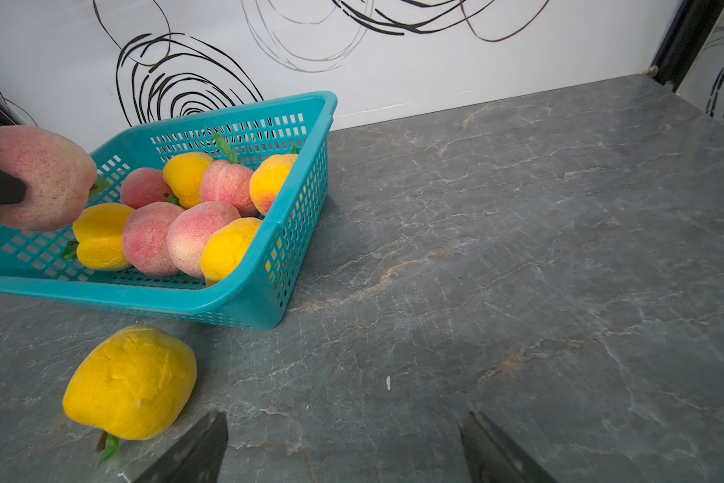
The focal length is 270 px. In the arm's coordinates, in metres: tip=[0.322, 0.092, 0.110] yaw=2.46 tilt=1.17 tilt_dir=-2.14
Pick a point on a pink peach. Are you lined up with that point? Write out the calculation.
Pink peach: at (145, 188)
Where the gripper would land, going straight down: (397, 436)
Error right in the image ≈ -0.294 m
Error up in the image ≈ 0.252 m
Image right, in the arm's axes = (cos(yaw), sin(yaw)) = (cos(2.46), sin(2.46)) = (-0.777, 0.630)
Image up, in the arm's axes = (-sin(yaw), cos(yaw)) = (-0.630, -0.777)
Move = error right * image right + error up * image up = -0.294 * (-0.777, 0.630) + 0.252 * (-0.630, -0.777) = (0.070, -0.381) m
Goal = tip + move = (0.322, 0.092) + (0.070, -0.381) = (0.392, -0.289) m
Distance to move = sqrt(0.070^2 + (-0.381)^2) = 0.387 m
Lined up (within 0.02 m)? 0.387 >= 0.02, so no
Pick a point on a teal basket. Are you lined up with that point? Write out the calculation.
Teal basket: at (295, 123)
Where the gripper would land, going straight down: (397, 436)
Error right in the image ≈ -0.083 m
Error up in the image ≈ 0.292 m
Image right, in the arm's axes = (cos(yaw), sin(yaw)) = (cos(2.46), sin(2.46)) = (-0.777, 0.630)
Image up, in the arm's axes = (-sin(yaw), cos(yaw)) = (-0.630, -0.777)
Move = error right * image right + error up * image up = -0.083 * (-0.777, 0.630) + 0.292 * (-0.630, -0.777) = (-0.119, -0.279) m
Goal = tip + move = (0.322, 0.092) + (-0.119, -0.279) = (0.203, -0.187) m
Distance to move = sqrt((-0.119)^2 + (-0.279)^2) = 0.303 m
Lined up (within 0.02 m)? 0.303 >= 0.02, so no
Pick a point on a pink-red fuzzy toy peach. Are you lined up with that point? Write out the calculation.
Pink-red fuzzy toy peach: at (190, 230)
Where the gripper would land, going straight down: (397, 436)
Error right in the image ≈ -0.171 m
Error up in the image ≈ 0.149 m
Image right, in the arm's axes = (cos(yaw), sin(yaw)) = (cos(2.46), sin(2.46)) = (-0.777, 0.630)
Image up, in the arm's axes = (-sin(yaw), cos(yaw)) = (-0.630, -0.777)
Move = error right * image right + error up * image up = -0.171 * (-0.777, 0.630) + 0.149 * (-0.630, -0.777) = (0.039, -0.224) m
Goal = tip + move = (0.322, 0.092) + (0.039, -0.224) = (0.361, -0.132) m
Distance to move = sqrt(0.039^2 + (-0.224)^2) = 0.227 m
Lined up (within 0.02 m)? 0.227 >= 0.02, so no
